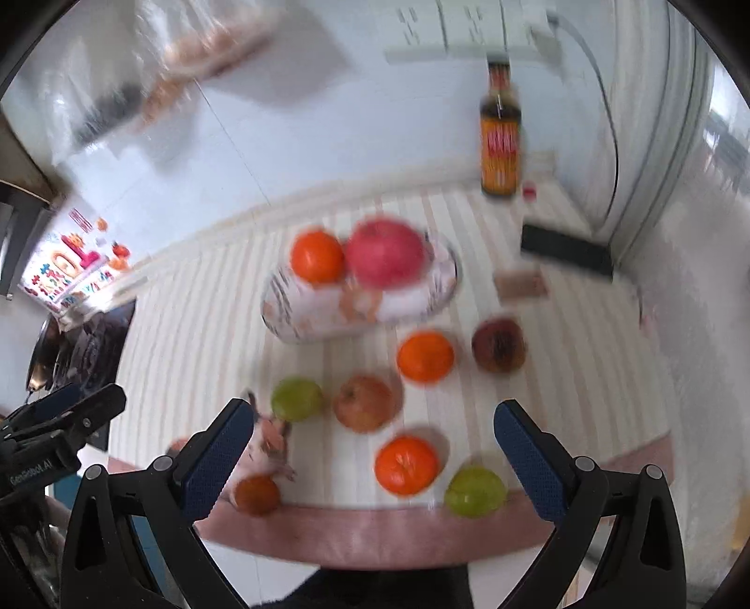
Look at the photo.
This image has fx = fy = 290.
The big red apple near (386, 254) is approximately 10 centimeters in width.
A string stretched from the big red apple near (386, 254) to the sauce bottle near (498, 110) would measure 27 centimeters.
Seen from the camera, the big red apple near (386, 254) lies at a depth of 33 centimeters.
